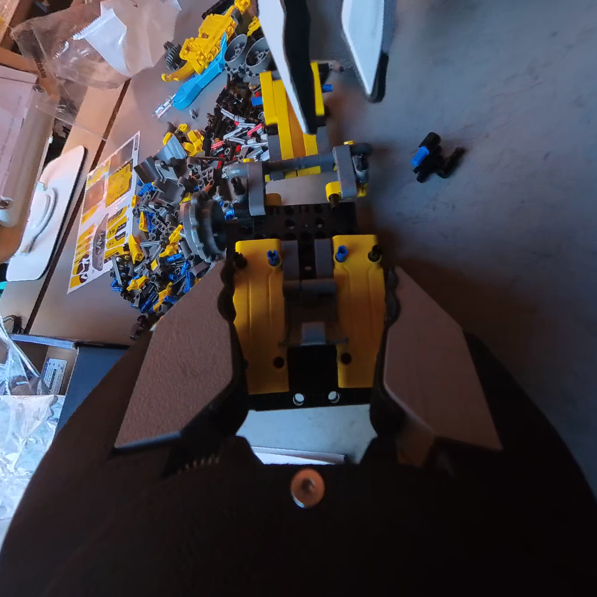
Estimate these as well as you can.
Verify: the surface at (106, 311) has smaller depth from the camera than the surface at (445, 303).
No

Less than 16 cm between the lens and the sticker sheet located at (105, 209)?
No

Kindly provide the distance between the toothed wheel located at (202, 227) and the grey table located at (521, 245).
Close to 16 cm.

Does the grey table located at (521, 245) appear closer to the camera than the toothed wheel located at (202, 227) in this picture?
Yes

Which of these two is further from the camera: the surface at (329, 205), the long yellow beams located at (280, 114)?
The long yellow beams located at (280, 114) is farther.

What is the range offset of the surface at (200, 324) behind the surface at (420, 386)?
2 cm behind.

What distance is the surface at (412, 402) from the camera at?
That's 7 cm.

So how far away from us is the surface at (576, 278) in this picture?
Estimated at 11 cm.

